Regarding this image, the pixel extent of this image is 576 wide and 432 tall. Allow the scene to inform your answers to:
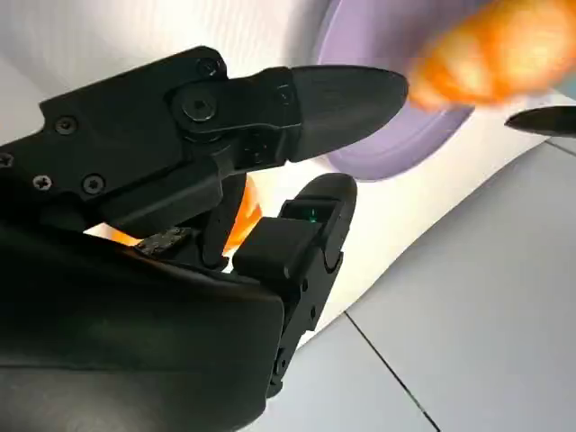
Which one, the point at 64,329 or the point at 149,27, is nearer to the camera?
the point at 64,329

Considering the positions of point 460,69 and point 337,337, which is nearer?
point 460,69

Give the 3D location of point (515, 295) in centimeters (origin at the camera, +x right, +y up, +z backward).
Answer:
(28.4, -9.6, -43.7)

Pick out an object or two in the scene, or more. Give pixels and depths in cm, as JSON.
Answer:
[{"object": "bread", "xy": [495, 54], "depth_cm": 21.3}, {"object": "plate", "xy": [396, 143], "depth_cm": 30.9}]

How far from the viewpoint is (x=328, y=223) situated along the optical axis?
11.4 cm

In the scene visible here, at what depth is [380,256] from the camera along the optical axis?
18.55 inches

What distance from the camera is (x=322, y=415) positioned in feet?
1.470

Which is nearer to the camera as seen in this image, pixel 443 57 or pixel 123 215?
pixel 123 215

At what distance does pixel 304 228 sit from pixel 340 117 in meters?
0.038

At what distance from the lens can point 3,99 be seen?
15.2 centimetres

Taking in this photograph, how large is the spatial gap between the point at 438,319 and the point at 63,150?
1.574 feet

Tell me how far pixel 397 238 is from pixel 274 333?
0.417 m

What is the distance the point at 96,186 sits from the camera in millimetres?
63

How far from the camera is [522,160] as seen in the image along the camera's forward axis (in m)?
0.527

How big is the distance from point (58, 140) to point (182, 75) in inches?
1.03

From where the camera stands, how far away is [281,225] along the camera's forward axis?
11.1 cm

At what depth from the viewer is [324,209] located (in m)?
0.120

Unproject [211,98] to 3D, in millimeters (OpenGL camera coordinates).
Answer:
(-15, 24, -70)
